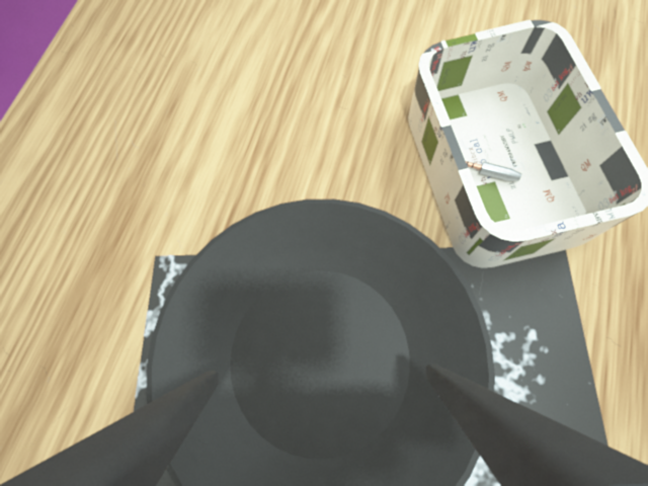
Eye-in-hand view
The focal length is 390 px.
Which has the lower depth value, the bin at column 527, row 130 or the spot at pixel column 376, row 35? It looks like the bin at column 527, row 130 is nearer.
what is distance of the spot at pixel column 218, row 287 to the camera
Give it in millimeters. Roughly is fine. Depth: 235 mm.
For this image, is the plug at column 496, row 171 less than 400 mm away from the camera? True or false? True
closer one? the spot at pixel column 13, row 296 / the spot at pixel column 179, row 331 The spot at pixel column 179, row 331, I think.
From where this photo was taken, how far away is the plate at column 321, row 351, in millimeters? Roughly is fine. I'd say 228 mm.
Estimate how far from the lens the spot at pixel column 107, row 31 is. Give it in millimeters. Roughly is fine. The camera is 330 mm from the spot at pixel column 107, row 31.
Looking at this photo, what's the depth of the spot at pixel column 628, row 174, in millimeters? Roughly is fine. The spot at pixel column 628, row 174 sits about 205 mm away.
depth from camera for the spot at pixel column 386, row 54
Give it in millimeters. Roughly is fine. I'd say 299 mm.
